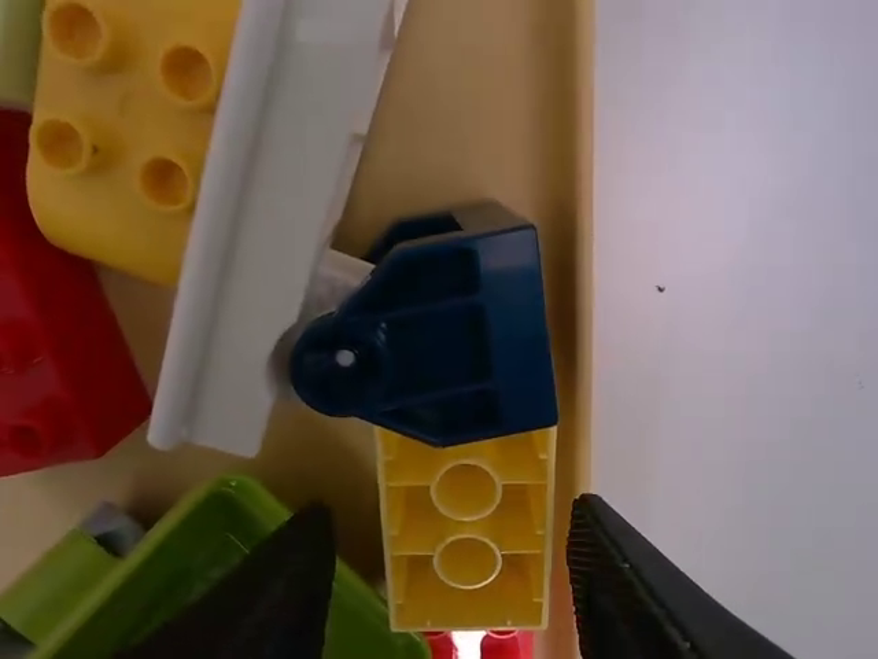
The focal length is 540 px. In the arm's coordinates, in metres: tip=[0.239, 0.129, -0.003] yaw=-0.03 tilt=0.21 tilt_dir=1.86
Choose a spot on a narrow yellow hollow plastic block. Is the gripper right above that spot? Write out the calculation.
Narrow yellow hollow plastic block: at (468, 529)
Spot straight below the gripper: (455, 512)
Gap right in the image ≈ 0.002 m
Gap up in the image ≈ -0.005 m
Image right, in the arm's axes = (cos(yaw), sin(yaw)) = (cos(-0.03), sin(-0.03)) = (1.000, -0.030)
Image up, in the arm's axes = (-sin(yaw), cos(yaw)) = (0.030, 1.000)
Move = gap right × image right + gap up × image up = 0.002 × (1.000, -0.030) + (-0.005) × (0.030, 1.000) = (0.002, -0.005) m
Goal = tip + move = (0.239, 0.129) + (0.002, -0.005) = (0.241, 0.124) m
Length of the move = √(0.002² + (-0.005)²) = 0.005 m
Lined up (within 0.02 m)? 0.005 < 0.02, so yes
